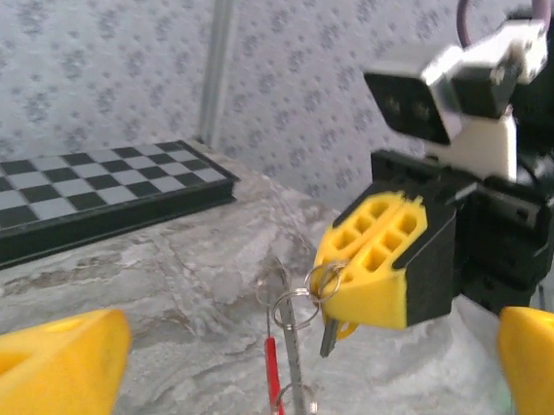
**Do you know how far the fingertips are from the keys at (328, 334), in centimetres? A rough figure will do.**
10 cm

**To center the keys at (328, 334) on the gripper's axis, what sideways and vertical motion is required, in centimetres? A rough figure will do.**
right by 1 cm; down by 7 cm

